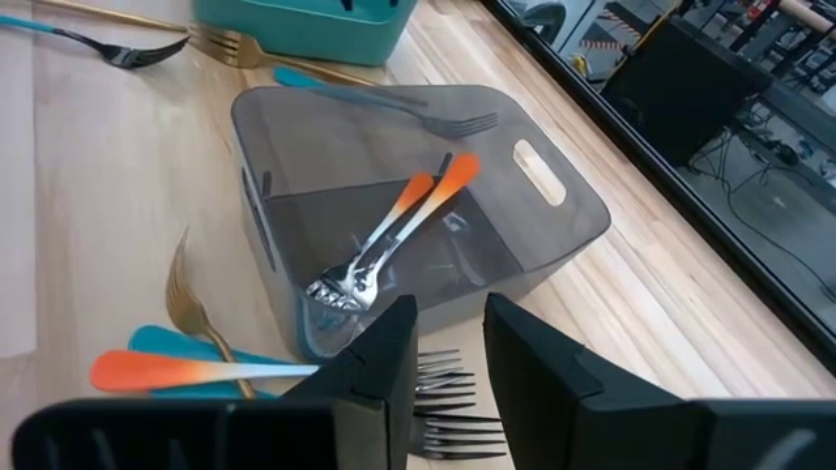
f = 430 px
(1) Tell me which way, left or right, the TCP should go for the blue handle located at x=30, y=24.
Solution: Left.
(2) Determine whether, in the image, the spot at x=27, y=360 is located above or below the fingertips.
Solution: Below.
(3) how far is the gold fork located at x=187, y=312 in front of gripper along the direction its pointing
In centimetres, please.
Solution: 9.3 cm.
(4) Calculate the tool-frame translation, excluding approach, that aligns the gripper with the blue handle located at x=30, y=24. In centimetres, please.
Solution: Left: 28.8 cm, up: 9.2 cm.
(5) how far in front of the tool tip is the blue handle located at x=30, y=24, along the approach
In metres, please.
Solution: 0.243 m.
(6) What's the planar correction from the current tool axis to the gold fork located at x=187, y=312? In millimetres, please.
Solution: Left: 127 mm, down: 57 mm.
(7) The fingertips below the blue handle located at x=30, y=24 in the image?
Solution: Yes.
